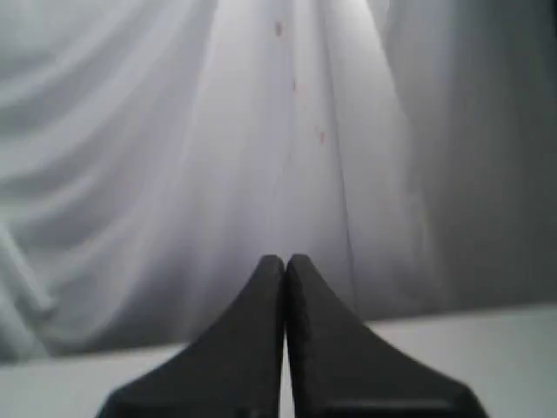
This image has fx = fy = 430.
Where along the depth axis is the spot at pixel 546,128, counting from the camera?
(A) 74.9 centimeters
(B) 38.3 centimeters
(A)
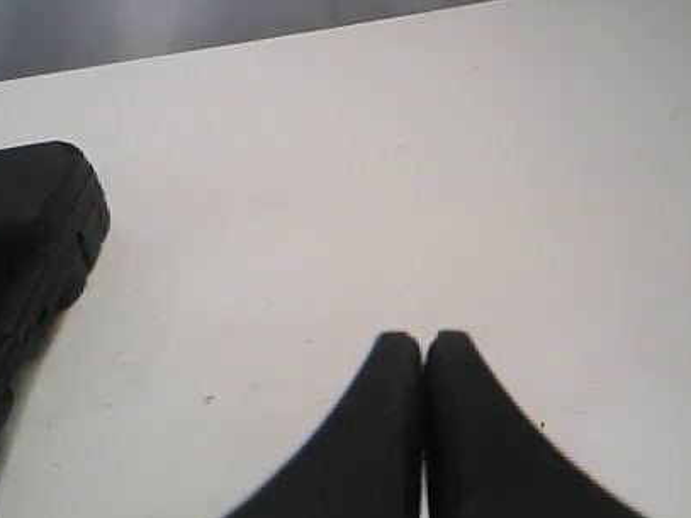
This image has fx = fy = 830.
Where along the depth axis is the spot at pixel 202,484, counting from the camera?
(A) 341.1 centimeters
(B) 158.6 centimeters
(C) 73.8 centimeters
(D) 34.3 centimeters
(D)
